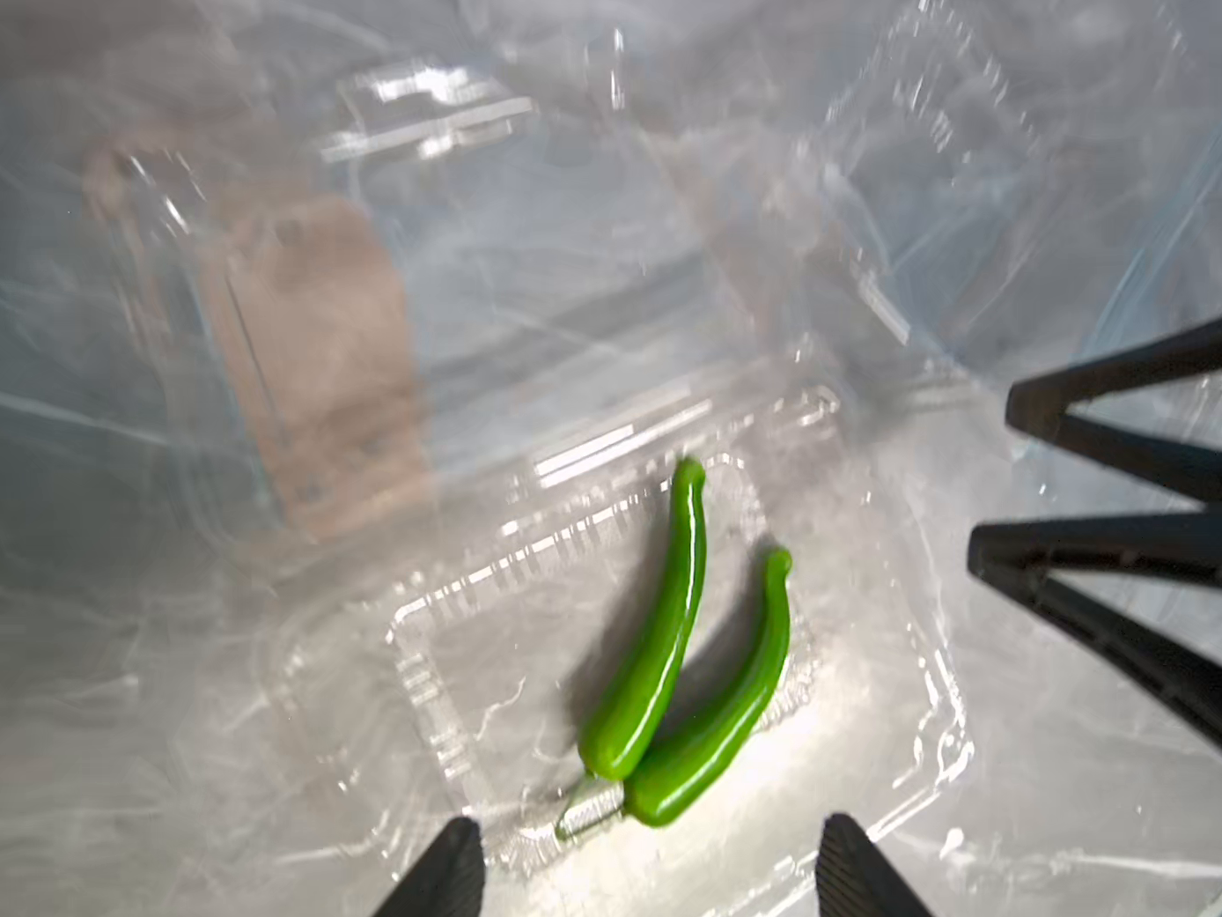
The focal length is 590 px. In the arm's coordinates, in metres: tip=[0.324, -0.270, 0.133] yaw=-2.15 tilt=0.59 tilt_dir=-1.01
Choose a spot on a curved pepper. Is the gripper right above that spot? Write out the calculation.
Curved pepper: at (617, 733)
Where the gripper would land: (568, 690)
Gap right in the image ≈ 0.014 m
Gap up in the image ≈ -0.011 m
Image right, in the arm's axes = (cos(yaw), sin(yaw)) = (cos(-2.15), sin(-2.15)) = (-0.547, -0.837)
Image up, in the arm's axes = (-sin(yaw), cos(yaw)) = (0.837, -0.547)
Move = gap right × image right + gap up × image up = 0.014 × (-0.547, -0.837) + (-0.011) × (0.837, -0.547) = (-0.017, -0.006) m
Target = tip + move = (0.324, -0.270) + (-0.017, -0.006) = (0.307, -0.276) m
Length of the move = √((-0.017)² + (-0.006)²) = 0.018 m
Lined up (within 0.02 m)? 0.018 < 0.02, so yes
